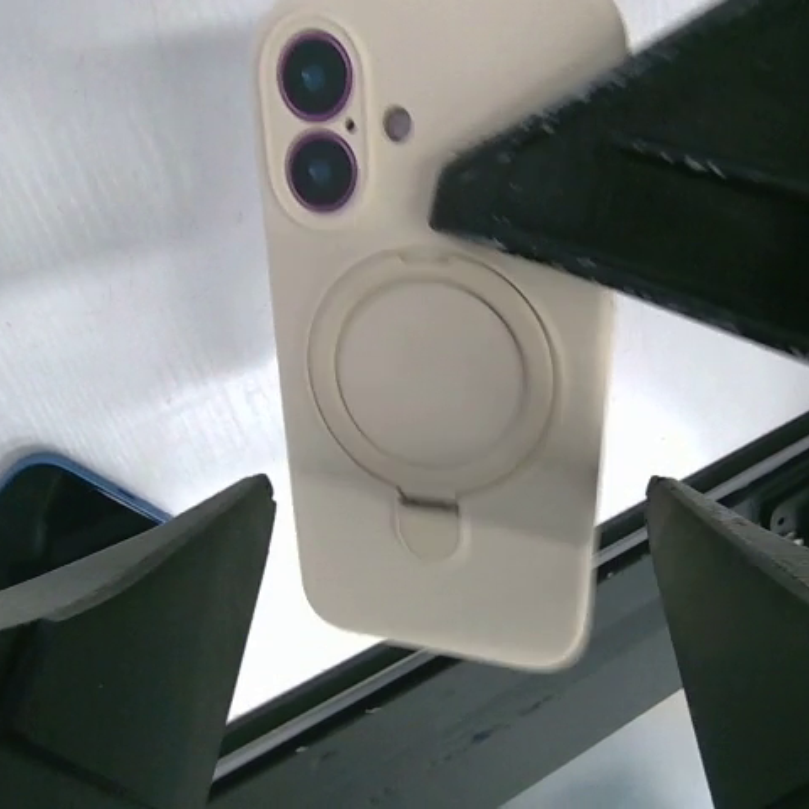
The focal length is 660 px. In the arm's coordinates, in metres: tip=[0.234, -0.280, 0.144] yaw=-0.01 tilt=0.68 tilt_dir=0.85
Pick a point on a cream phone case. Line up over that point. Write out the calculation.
Cream phone case: pixel (445, 361)
Spot straight below the gripper: (458, 491)
Error right in the picture ≈ -0.002 m
Error up in the picture ≈ 0.031 m
Picture right, in the arm's axes = (cos(yaw), sin(yaw)) = (cos(-0.01), sin(-0.01)) = (1.000, -0.010)
Picture up, in the arm's axes = (-sin(yaw), cos(yaw)) = (0.010, 1.000)
Move = error right × picture right + error up × picture up = -0.002 × (1.000, -0.010) + 0.031 × (0.010, 1.000) = (-0.002, 0.031) m
Target = tip + move = (0.234, -0.280) + (-0.002, 0.031) = (0.232, -0.249) m
Length of the move = √((-0.002)² + 0.031²) = 0.031 m
Lined up already (within 0.02 m)? 0.031 ≥ 0.02, so no
